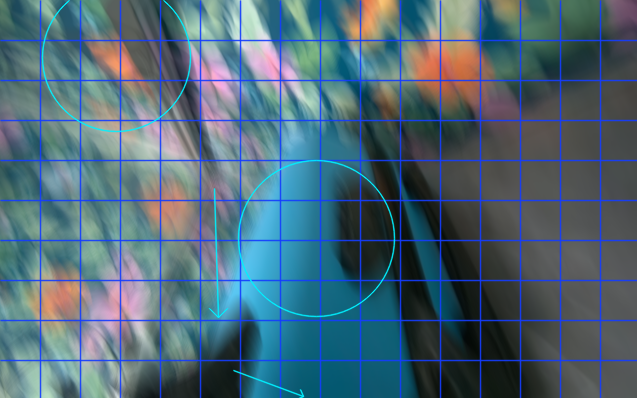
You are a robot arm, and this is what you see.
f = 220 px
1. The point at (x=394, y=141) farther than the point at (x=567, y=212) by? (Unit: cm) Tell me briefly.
by 19.9 cm
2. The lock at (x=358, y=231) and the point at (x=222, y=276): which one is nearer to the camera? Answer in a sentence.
The nearer one is the lock at (x=358, y=231).
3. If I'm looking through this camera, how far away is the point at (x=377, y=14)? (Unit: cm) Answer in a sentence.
The depth is 20.8 cm.
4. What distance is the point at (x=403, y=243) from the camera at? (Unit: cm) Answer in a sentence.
It's about 18.2 cm away.
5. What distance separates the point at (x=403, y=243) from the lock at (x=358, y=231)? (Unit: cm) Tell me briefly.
Roughly 4.7 cm.
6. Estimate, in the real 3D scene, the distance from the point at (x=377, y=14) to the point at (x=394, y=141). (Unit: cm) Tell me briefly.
Close to 19.1 cm.
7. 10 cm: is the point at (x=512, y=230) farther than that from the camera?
Yes.
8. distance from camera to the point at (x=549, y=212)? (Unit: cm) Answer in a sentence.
The depth is 18.3 cm.
